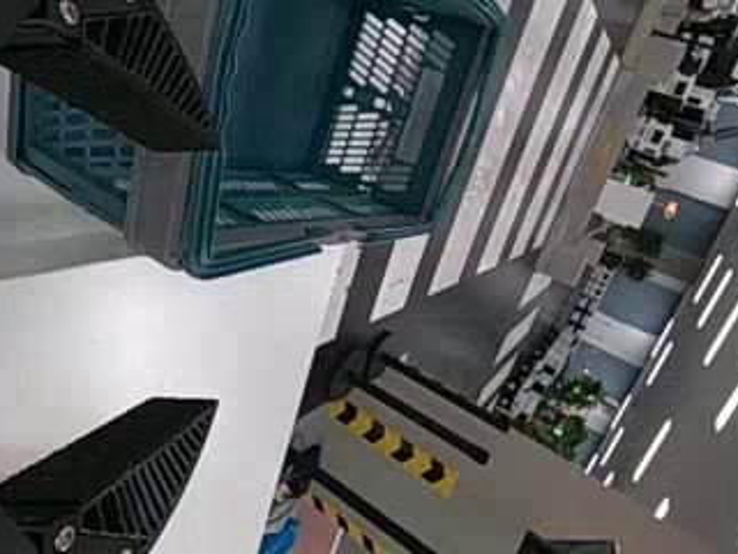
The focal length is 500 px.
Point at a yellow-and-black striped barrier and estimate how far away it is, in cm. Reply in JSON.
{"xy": [374, 432], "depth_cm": 269.9}
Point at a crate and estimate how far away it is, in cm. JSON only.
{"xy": [342, 79], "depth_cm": 49.9}
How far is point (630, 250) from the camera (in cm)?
1325.2
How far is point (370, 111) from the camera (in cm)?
49.5
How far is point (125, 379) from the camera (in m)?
0.453
